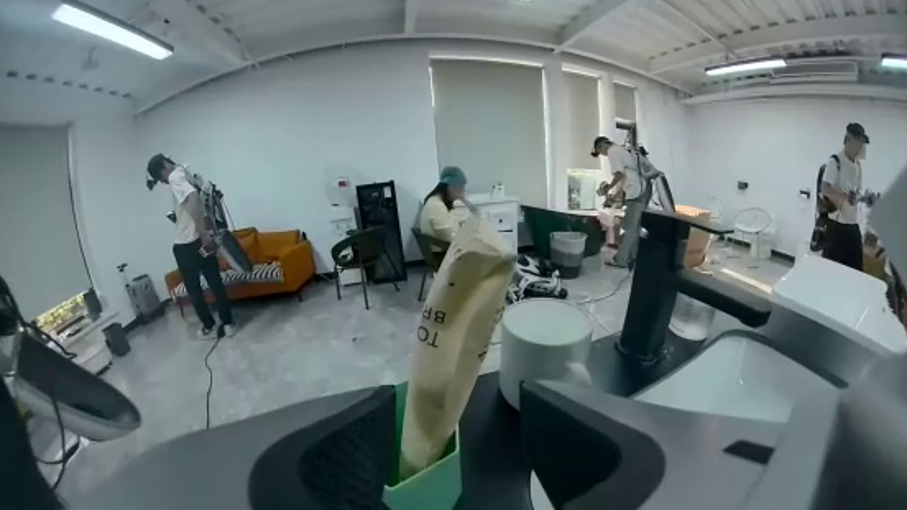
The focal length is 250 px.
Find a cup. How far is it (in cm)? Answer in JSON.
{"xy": [544, 343], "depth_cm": 18.1}
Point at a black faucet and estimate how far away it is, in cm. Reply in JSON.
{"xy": [661, 275], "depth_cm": 22.2}
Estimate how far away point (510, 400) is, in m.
0.216
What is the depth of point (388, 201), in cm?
235.8
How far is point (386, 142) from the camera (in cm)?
251.6
